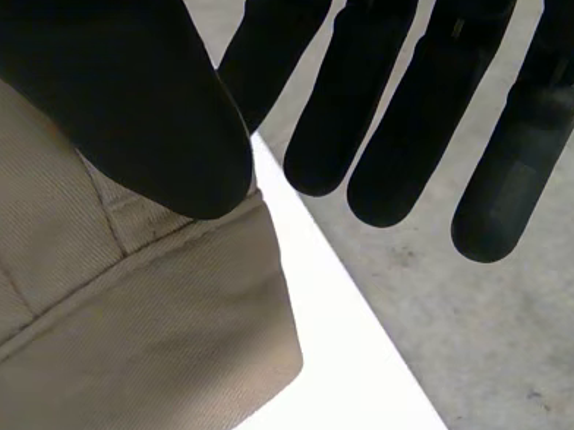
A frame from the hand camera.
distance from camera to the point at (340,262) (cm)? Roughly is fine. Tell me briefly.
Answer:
Maybe 70 centimetres.
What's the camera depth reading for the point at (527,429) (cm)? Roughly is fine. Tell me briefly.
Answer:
About 60 centimetres.
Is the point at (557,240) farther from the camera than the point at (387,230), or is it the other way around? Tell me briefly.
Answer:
I think the point at (387,230).
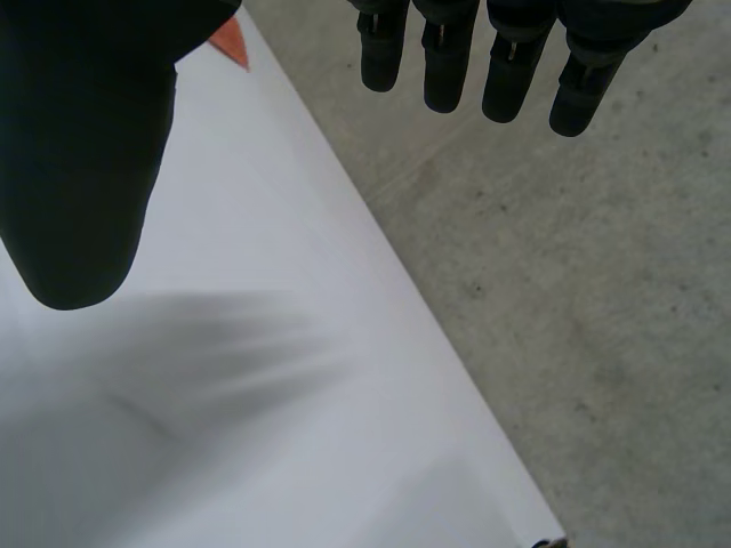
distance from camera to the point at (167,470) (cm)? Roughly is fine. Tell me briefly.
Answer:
Maybe 19 centimetres.
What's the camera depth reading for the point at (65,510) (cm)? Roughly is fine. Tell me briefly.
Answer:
About 15 centimetres.
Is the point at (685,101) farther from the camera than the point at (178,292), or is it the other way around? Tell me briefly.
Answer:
I think the point at (685,101).
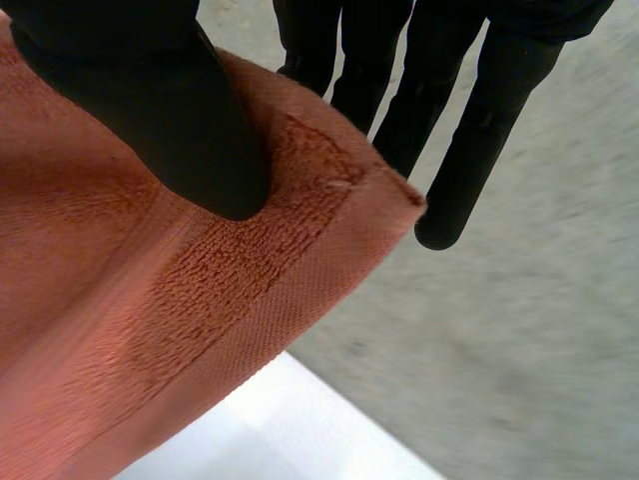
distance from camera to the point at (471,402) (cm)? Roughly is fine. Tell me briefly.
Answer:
Maybe 50 centimetres.
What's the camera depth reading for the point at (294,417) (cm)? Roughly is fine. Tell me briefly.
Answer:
About 47 centimetres.
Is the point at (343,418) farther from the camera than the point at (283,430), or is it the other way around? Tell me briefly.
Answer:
I think the point at (343,418).
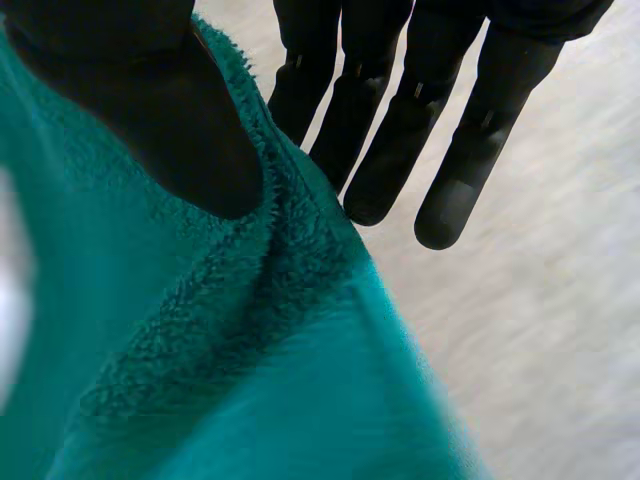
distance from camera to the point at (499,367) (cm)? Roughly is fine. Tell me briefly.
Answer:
Maybe 56 centimetres.
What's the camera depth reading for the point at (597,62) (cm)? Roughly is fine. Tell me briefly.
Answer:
About 63 centimetres.
